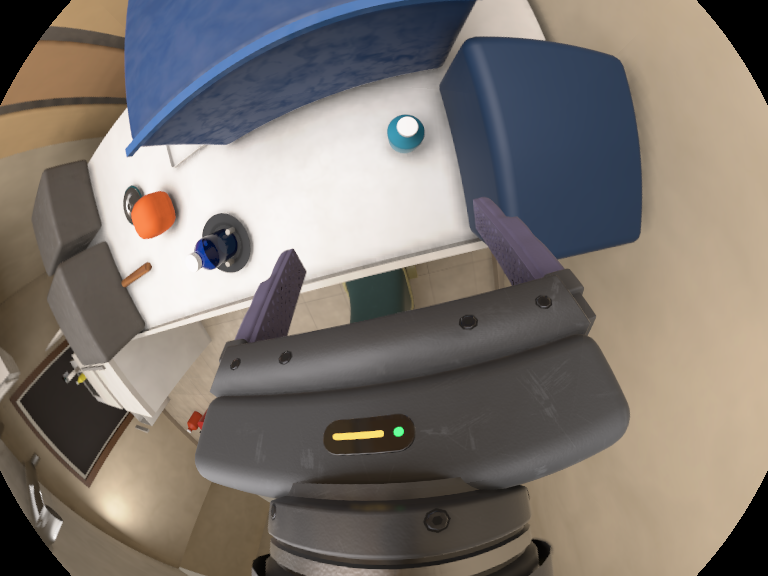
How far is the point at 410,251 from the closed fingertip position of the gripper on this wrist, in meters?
0.492

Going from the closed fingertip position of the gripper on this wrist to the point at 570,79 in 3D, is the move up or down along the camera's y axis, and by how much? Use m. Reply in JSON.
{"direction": "up", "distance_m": 0.286}

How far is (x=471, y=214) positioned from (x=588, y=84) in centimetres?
37.0

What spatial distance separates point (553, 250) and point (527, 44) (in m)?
0.332

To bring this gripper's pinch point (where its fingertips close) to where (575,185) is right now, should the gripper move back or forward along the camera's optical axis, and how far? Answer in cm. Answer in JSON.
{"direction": "forward", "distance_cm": 14.9}

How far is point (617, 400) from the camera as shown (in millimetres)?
32

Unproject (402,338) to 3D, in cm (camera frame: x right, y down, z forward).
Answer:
(0.5, 1.2, 6.2)

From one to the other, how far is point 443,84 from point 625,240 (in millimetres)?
470

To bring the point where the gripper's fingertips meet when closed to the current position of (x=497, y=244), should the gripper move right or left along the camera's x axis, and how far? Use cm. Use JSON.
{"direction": "right", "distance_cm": 5.3}

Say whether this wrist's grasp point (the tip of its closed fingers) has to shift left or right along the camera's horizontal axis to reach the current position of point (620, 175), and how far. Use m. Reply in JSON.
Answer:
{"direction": "right", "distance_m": 0.408}

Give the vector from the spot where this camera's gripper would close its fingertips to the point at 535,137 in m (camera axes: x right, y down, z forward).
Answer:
(0.215, -0.183, 0.126)

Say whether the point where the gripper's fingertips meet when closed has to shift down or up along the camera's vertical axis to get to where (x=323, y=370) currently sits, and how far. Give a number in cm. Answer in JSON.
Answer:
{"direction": "down", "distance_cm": 5.2}

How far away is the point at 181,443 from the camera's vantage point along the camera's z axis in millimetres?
2966

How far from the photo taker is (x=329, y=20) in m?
0.163

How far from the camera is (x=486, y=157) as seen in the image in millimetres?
332

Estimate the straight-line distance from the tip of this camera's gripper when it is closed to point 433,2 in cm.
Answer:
32.7

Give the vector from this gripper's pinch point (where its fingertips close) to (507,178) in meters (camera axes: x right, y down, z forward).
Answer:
(0.174, -0.124, 0.160)

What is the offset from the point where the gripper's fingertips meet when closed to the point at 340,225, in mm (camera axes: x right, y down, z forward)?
(-107, -123, 461)

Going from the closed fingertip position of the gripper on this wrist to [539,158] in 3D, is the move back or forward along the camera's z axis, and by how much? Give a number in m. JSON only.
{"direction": "forward", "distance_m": 0.139}

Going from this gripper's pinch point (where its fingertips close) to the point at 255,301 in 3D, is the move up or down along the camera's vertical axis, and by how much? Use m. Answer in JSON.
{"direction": "down", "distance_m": 0.038}
